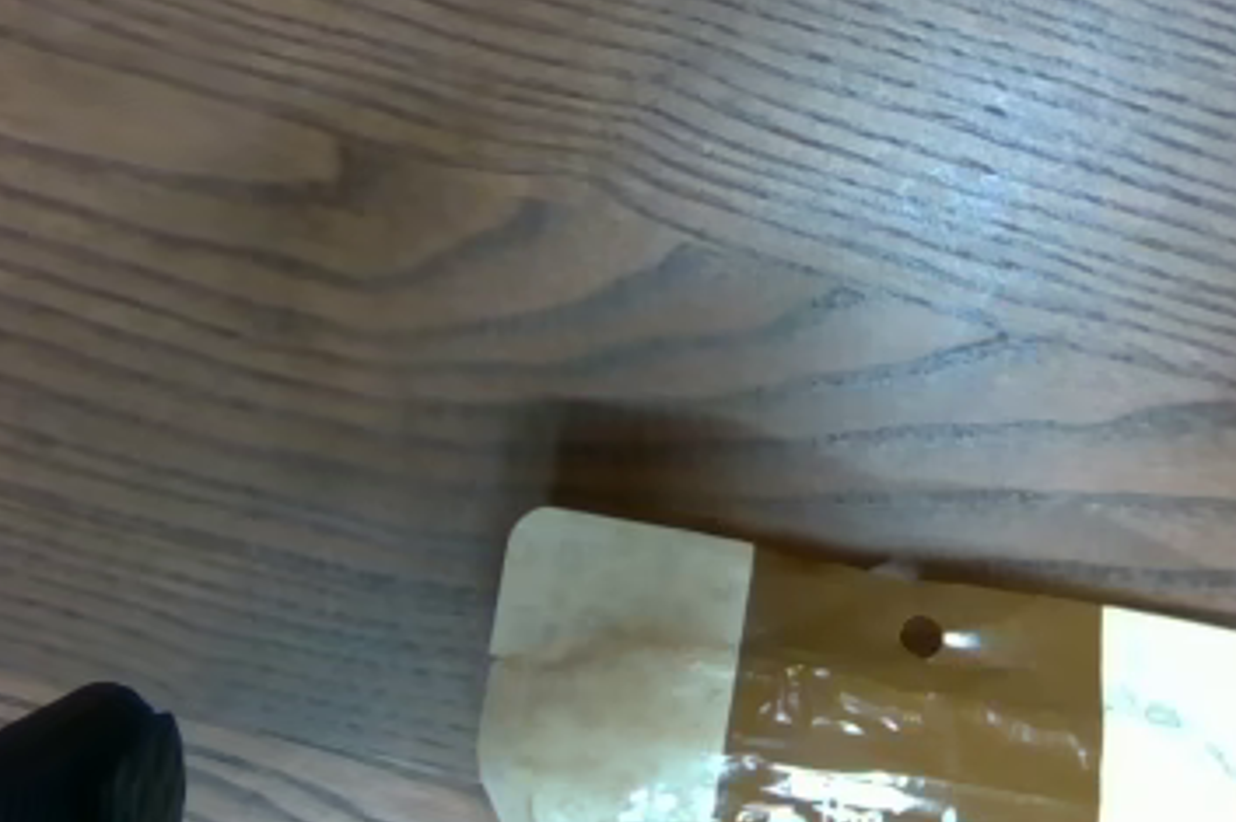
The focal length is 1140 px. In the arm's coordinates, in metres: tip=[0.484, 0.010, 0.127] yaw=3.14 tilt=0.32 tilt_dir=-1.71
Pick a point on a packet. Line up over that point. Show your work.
Packet: pixel (845, 771)
Going straight down, the gripper lands at: (671, 431)
Gap right in the image ≈ 0.030 m
Gap up in the image ≈ -0.052 m
Image right, in the arm's axes = (cos(yaw), sin(yaw)) = (cos(3.14), sin(3.14)) = (-1.000, 0.002)
Image up, in the arm's axes = (-sin(yaw), cos(yaw)) = (-0.002, -1.000)
Move = gap right * image right + gap up * image up = 0.030 * (-1.000, 0.002) + (-0.052) * (-0.002, -1.000) = (-0.030, 0.052) m
New position = tip + move = (0.484, 0.010) + (-0.030, 0.052) = (0.454, 0.062) m
Distance to move = sqrt((-0.030)^2 + 0.052^2) = 0.060 m
Lined up before the move (within 0.02 m)? 0.060 >= 0.02, so no
